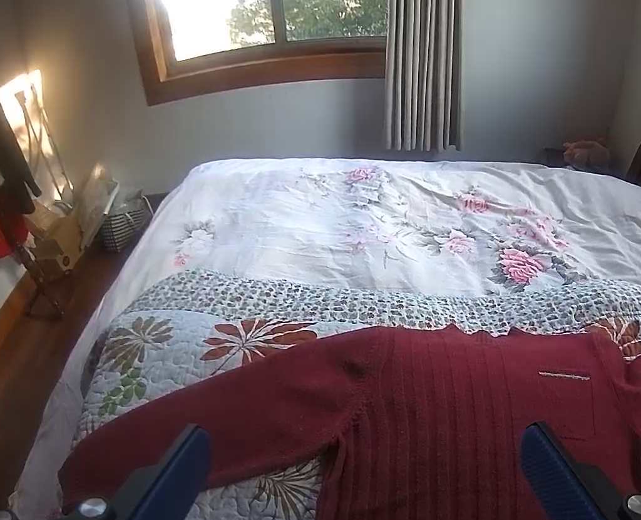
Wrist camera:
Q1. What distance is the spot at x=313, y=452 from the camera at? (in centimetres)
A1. 42.4

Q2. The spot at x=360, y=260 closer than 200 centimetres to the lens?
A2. yes

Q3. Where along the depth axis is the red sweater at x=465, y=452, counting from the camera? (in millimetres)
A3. 375

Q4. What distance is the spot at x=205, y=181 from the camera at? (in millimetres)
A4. 1479

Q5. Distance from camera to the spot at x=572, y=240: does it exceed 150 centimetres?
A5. no

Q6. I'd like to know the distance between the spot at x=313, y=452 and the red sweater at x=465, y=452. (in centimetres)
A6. 18.3

